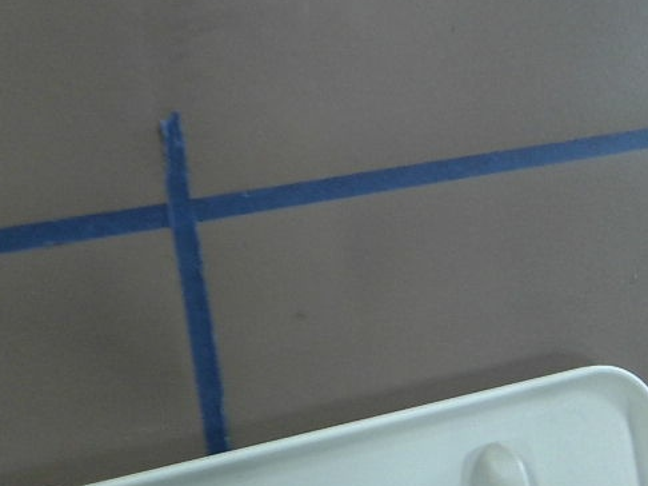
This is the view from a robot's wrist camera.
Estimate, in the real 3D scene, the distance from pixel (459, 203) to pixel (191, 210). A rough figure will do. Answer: 12cm
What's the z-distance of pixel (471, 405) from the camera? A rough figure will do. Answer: 27cm
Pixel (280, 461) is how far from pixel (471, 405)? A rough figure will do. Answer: 9cm
